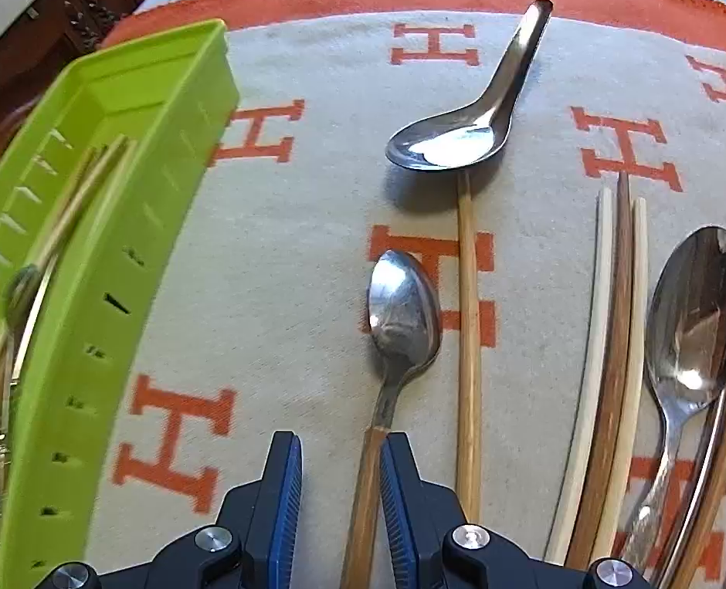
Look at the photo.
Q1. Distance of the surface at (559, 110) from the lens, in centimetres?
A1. 20 cm

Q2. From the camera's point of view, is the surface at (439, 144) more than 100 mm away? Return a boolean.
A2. true

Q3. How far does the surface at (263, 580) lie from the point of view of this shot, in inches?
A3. 3 in

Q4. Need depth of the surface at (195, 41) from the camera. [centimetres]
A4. 21 cm

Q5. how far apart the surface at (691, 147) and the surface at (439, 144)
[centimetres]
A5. 12 cm

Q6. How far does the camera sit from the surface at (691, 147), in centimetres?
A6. 18 cm

